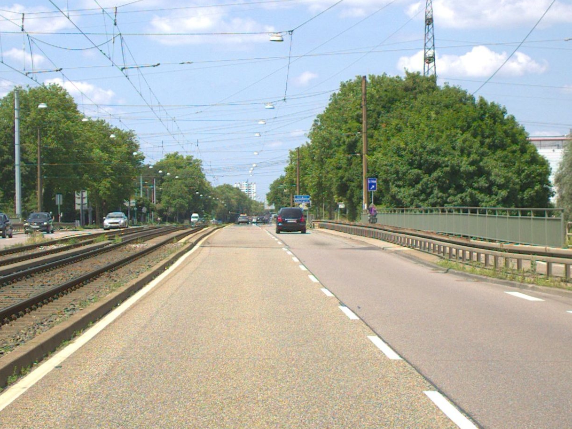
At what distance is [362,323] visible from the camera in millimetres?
20671

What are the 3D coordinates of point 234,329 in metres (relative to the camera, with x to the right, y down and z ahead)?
(-0.62, 1.39, 19.54)

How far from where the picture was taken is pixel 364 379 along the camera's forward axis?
14137 mm

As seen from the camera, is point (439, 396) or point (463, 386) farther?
point (463, 386)

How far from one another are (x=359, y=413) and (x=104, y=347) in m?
5.84

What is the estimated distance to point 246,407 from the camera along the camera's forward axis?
471 inches

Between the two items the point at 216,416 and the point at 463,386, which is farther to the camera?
the point at 463,386

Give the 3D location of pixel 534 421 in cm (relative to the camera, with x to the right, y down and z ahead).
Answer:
(177, 147, 1153)

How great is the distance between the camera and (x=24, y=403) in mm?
12047

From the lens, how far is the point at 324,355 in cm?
1653

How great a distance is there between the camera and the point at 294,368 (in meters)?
15.1

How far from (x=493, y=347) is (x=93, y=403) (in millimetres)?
6776

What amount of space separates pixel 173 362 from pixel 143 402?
10.3 ft

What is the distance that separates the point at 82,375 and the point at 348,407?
10.3ft

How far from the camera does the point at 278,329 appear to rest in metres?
19.6

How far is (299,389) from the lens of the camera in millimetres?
13167

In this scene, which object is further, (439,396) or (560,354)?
(560,354)

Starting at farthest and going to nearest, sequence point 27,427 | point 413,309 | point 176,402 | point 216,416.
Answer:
point 413,309, point 176,402, point 216,416, point 27,427

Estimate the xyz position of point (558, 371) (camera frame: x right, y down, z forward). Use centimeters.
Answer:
(257, 147, 1522)

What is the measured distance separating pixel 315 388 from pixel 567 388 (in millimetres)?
2227

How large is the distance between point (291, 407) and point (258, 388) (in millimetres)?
1301

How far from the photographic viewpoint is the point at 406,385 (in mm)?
13849

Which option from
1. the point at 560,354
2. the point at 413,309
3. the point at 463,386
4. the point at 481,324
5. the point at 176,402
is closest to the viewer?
the point at 176,402
